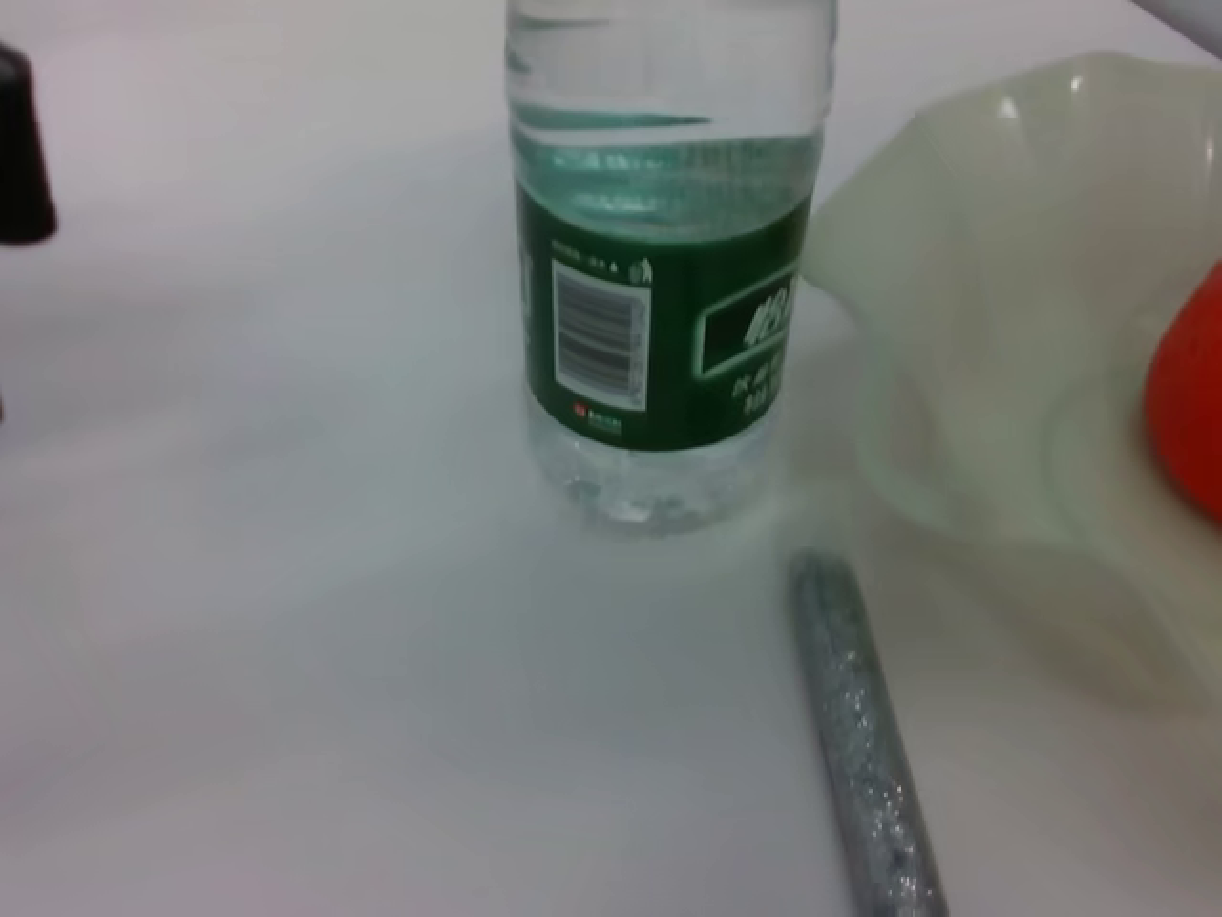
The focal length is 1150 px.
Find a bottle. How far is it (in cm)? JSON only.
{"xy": [669, 115], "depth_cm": 19.5}
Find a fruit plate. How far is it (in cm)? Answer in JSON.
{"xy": [1016, 253], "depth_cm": 30.6}
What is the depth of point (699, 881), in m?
0.21
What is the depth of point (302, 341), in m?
0.31
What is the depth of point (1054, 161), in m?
0.30
